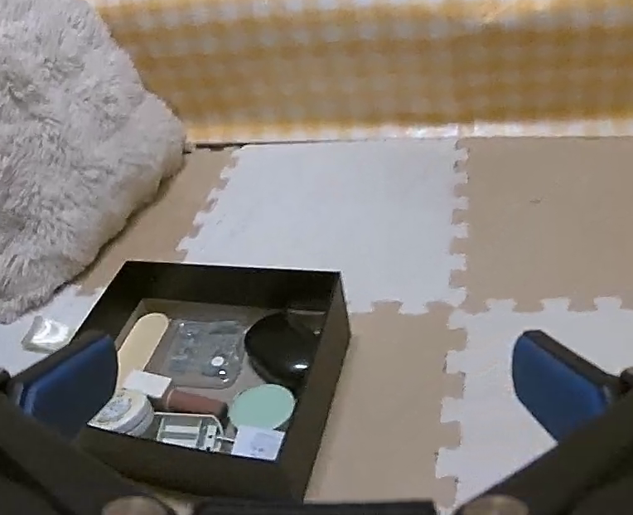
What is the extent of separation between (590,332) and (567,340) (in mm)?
22

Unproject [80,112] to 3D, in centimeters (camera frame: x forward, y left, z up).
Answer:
(62.2, 25.6, 15.2)

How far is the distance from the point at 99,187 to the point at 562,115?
0.546 m

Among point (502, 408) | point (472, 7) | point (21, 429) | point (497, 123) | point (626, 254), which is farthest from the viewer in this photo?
point (497, 123)

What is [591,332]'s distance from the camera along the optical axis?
0.469 meters

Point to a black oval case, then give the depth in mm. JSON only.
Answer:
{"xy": [282, 342], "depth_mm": 488}

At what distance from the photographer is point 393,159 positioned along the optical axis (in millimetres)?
724

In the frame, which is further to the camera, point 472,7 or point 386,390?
point 472,7

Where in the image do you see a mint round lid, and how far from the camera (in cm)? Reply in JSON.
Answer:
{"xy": [261, 405], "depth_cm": 45.5}

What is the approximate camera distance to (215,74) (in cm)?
74.7

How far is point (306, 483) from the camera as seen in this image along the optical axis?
405 millimetres

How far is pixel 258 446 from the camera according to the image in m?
0.406

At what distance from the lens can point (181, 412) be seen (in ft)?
1.492

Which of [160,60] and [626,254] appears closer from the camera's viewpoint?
[626,254]

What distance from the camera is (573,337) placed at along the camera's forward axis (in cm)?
46.8

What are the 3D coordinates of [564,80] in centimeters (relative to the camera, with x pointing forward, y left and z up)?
(65.4, -28.9, 19.9)

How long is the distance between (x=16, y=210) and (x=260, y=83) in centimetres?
34.0

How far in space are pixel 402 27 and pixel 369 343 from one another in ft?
1.146

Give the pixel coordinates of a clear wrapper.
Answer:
(45,331)

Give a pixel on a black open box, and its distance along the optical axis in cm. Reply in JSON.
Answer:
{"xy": [224, 275], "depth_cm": 51.3}

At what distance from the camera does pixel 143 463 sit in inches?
15.81

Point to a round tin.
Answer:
[122, 412]
